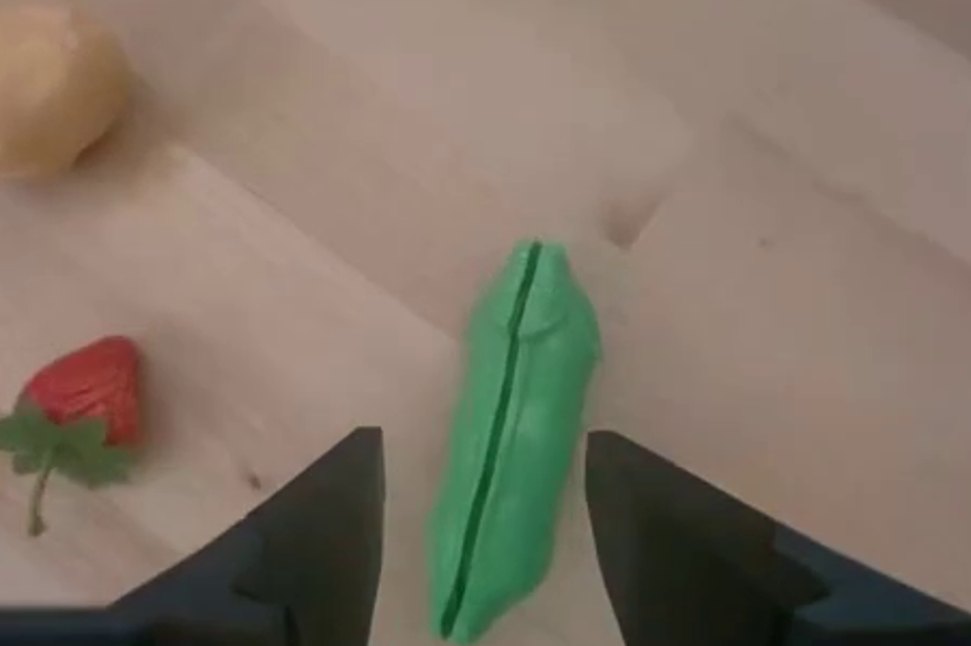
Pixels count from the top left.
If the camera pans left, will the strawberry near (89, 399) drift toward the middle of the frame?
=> Yes.
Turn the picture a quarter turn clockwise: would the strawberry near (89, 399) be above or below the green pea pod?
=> Above.
